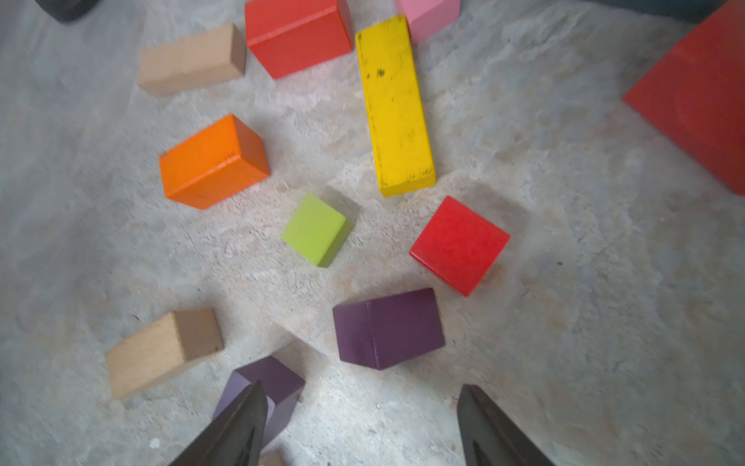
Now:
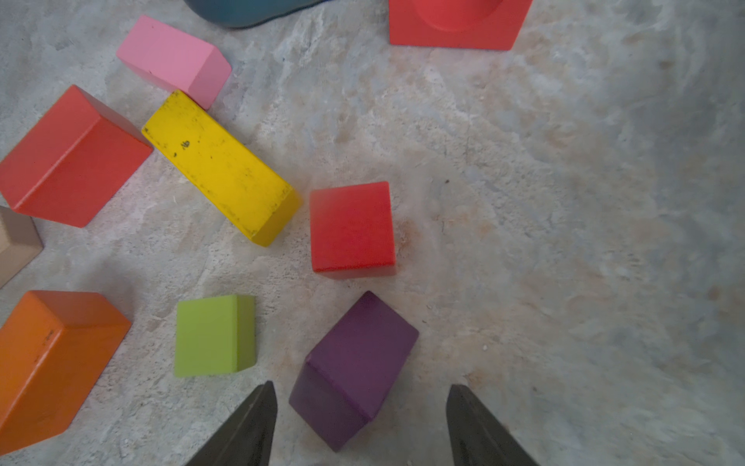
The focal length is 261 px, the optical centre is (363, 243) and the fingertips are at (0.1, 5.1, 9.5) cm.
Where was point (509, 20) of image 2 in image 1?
out of view
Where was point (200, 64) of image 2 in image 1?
[439, 2]
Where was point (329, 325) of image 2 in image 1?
[390, 289]
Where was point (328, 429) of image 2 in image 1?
[345, 345]
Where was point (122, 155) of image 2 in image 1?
[330, 40]
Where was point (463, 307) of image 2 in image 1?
[489, 358]
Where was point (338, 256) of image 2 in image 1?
[433, 257]
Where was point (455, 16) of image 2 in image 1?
[705, 122]
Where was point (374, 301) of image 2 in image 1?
[430, 298]
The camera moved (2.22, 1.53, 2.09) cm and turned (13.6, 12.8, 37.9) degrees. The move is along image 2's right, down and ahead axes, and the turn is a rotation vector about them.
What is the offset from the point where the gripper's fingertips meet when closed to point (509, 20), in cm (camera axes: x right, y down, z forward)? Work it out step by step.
Match in image 1: out of view, so can't triangulate
Depth ~ 11.6 cm
Right of the camera ~ 6.5 cm
Down from the camera ~ -9.2 cm
Offset = (right, down, depth) - fingertips = (6.5, -9.2, 11.6) - (0.1, 5.1, 9.5) = (6.4, -14.3, 2.1) cm
Is that point where the fingertips would close? no
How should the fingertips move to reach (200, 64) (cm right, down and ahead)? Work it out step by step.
Match in image 1: (439, 2)
Lens distortion: small, but non-square pixels can throw off triangulation
Depth ~ 13.9 cm
Right of the camera ~ -8.7 cm
Down from the camera ~ -8.9 cm
Offset = (right, down, depth) - fingertips = (-8.7, -8.9, 13.9) - (0.1, 5.1, 9.5) = (-8.8, -14.0, 4.4) cm
Is that point where the fingertips would close? no
